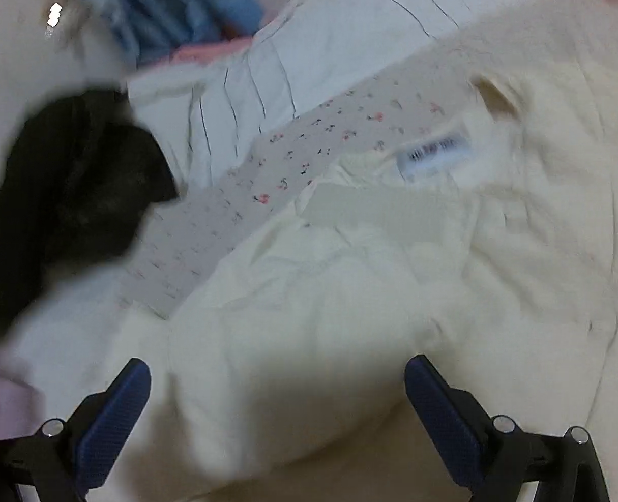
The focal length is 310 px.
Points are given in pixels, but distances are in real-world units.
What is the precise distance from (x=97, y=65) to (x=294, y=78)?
28.70 inches

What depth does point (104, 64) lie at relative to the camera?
0.670 metres

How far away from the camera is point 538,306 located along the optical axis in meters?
0.118

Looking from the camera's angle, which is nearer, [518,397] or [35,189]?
[518,397]

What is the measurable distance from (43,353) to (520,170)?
463mm

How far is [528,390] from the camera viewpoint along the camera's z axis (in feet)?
0.365

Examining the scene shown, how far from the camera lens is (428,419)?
0.092 m

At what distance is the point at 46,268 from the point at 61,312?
18.2 cm

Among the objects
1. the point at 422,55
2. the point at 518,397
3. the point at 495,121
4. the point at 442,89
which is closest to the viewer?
the point at 518,397

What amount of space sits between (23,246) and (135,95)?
1.188 ft

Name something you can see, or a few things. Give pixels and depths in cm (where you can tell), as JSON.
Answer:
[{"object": "floral sheet", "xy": [326, 136], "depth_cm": 29.5}, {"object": "black garment", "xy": [72, 197], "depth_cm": 38.2}, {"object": "large cream garment", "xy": [379, 289]}]

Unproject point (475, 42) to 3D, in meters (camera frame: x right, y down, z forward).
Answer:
(0.195, -0.239, 0.261)

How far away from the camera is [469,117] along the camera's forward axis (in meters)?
0.215

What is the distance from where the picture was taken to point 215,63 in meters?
0.548

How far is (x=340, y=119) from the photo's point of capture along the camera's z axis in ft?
0.988

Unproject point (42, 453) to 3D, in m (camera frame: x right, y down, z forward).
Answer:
(-0.063, 0.048, 0.042)

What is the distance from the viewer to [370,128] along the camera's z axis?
273mm

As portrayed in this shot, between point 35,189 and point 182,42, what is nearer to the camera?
point 35,189
